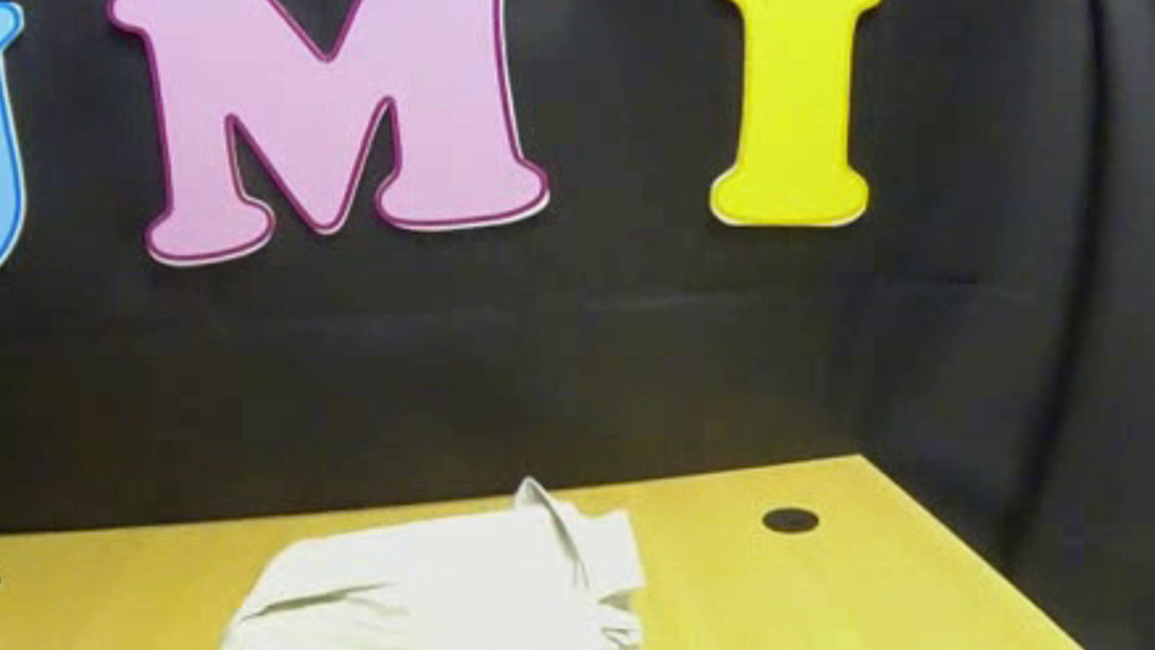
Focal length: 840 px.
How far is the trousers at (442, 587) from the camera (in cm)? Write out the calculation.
Actual size ≈ 30.1 cm
Edge pixels: (250, 590), (642, 585)
Apparent size = sqrt((642 - 250)^2 + (590 - 585)^2) = 392 px
Depth = focal length * actual size / apparent size = 840 * 30.1 / 392 = 64.5 cm
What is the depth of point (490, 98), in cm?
67.5
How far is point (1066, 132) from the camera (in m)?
0.683
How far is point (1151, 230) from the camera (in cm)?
61.3
